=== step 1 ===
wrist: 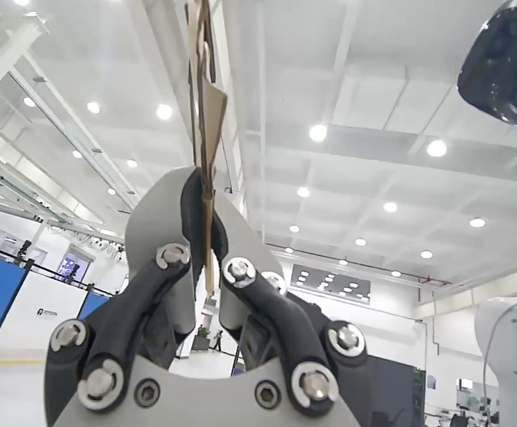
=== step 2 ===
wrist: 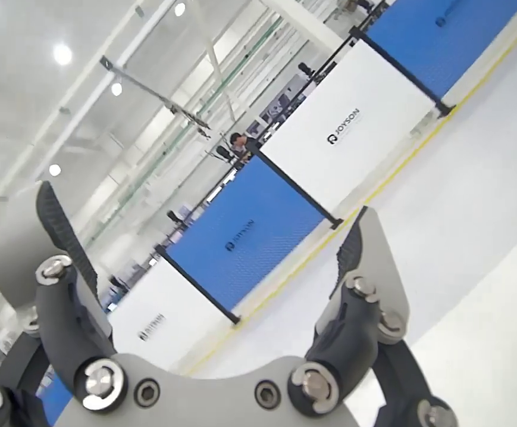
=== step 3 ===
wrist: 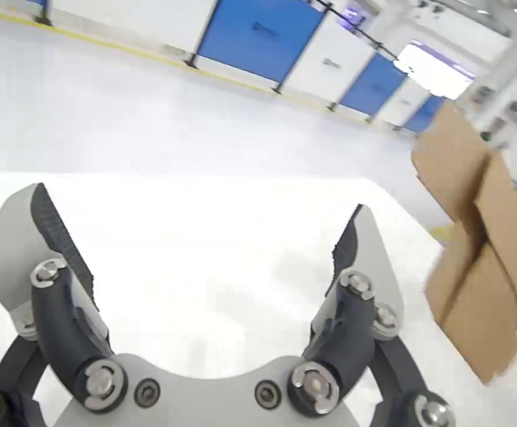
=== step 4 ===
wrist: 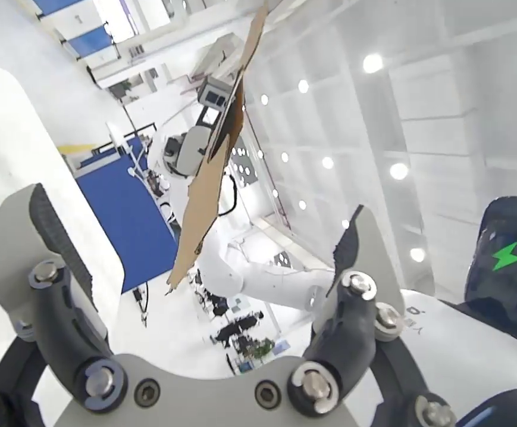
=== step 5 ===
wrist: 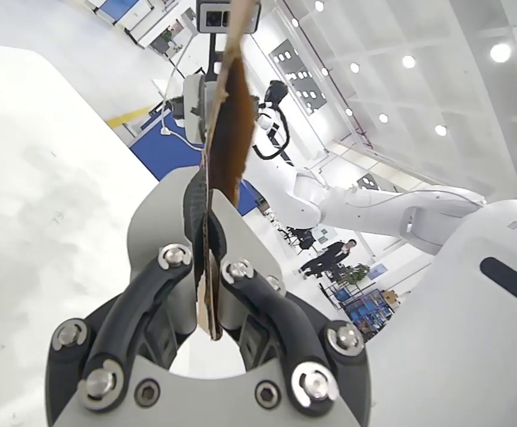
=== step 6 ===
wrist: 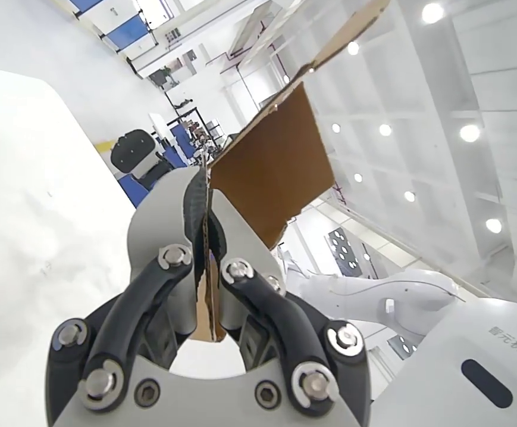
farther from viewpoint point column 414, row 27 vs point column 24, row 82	point column 414, row 27
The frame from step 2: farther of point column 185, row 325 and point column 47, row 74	point column 47, row 74
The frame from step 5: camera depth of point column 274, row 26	8.6 meters
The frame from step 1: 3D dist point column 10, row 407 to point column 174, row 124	7.3 meters
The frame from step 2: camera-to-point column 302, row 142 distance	2.7 meters
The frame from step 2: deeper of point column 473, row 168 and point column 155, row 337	point column 155, row 337
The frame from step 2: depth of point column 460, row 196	1.7 meters
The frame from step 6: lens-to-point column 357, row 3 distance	8.7 meters
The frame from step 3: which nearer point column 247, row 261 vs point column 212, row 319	point column 212, row 319
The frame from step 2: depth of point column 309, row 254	2.7 meters
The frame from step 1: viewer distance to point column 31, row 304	3.2 meters
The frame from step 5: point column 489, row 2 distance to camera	6.6 meters
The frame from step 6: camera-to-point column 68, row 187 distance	0.5 meters
